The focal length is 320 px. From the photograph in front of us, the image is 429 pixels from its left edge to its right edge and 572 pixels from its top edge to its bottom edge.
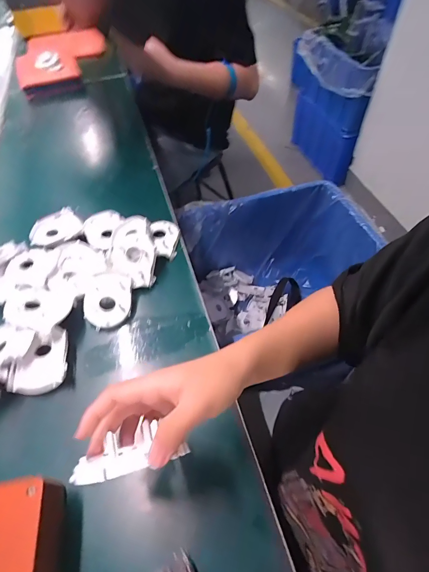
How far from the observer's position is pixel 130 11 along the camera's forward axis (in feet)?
3.371

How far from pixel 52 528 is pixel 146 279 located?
12.31 inches

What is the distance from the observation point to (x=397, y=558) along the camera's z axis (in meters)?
0.200

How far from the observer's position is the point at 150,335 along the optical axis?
0.454 metres

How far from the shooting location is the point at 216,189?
1462 mm

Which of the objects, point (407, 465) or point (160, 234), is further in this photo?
point (160, 234)

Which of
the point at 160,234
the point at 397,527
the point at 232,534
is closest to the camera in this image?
the point at 397,527

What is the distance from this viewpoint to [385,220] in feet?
4.909

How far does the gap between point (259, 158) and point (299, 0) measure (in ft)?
3.926

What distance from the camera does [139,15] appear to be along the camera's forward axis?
39.51 inches

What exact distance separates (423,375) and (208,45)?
1.044m

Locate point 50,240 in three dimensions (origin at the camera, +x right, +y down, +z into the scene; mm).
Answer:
(-276, -77, 547)

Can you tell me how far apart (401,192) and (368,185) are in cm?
13.5

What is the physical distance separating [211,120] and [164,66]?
0.216 metres

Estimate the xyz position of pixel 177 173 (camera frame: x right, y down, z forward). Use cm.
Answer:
(-13.1, -39.9, 115.4)

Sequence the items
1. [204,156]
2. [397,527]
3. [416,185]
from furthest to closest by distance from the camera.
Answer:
[416,185]
[204,156]
[397,527]

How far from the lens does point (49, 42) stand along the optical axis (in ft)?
3.428

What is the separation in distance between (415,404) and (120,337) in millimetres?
363

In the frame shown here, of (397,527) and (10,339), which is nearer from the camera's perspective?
(397,527)

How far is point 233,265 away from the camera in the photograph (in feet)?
3.352

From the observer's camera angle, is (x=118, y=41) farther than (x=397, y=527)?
Yes

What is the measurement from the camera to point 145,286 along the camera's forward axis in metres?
0.495

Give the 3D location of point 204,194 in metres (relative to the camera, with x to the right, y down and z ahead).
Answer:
(-0.045, -0.423, 1.497)
